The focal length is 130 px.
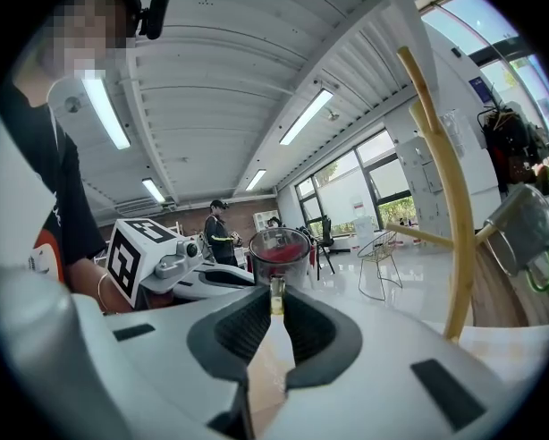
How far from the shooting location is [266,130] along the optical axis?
209.2 centimetres

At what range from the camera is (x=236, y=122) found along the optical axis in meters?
1.93

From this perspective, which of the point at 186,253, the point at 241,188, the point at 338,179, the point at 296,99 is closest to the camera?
the point at 186,253

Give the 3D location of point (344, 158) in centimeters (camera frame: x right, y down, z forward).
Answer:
(187.9, -165.2, 319.6)

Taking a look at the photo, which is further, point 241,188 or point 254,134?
point 241,188

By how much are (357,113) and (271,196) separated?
12.863 feet

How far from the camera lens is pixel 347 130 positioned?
258.0cm

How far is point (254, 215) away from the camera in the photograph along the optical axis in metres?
5.10

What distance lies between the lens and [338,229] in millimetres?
3815

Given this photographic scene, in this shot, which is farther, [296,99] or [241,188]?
[241,188]

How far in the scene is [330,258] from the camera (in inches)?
131.98

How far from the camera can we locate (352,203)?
2720 millimetres

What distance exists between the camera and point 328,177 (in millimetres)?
3797

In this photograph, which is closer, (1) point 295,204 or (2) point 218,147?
(2) point 218,147

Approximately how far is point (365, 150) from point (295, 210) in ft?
9.50

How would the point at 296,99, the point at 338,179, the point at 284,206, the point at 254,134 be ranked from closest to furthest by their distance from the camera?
the point at 296,99 < the point at 254,134 < the point at 338,179 < the point at 284,206

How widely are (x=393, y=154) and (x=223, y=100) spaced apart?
132.47 inches

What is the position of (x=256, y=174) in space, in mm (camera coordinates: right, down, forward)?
(-468, -1150, 3317)

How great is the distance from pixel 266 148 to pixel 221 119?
1296 mm

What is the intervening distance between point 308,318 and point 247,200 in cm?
525.6

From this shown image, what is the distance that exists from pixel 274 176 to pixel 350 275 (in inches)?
149.99

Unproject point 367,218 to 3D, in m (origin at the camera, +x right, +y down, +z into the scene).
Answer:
(1.929, -0.031, 2.450)

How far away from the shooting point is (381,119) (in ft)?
6.39
